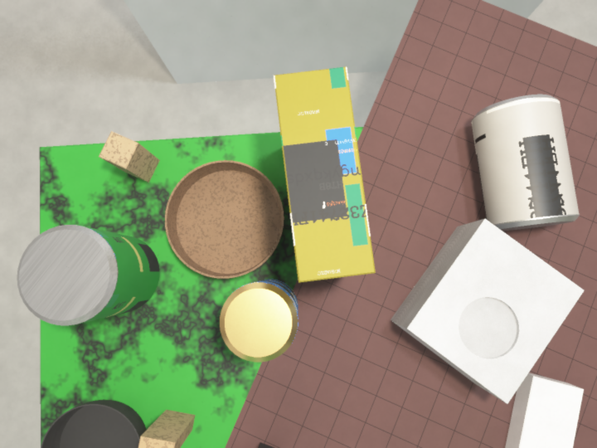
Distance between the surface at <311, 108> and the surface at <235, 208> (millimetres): 183
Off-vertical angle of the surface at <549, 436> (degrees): 90
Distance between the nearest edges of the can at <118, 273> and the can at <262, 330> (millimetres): 83
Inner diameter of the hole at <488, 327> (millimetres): 50
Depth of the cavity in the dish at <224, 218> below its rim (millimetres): 24
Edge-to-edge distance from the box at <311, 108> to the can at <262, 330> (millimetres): 12
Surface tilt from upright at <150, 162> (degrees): 0
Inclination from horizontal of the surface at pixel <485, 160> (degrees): 80
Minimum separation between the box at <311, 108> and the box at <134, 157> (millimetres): 123
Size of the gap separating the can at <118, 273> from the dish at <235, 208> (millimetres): 22
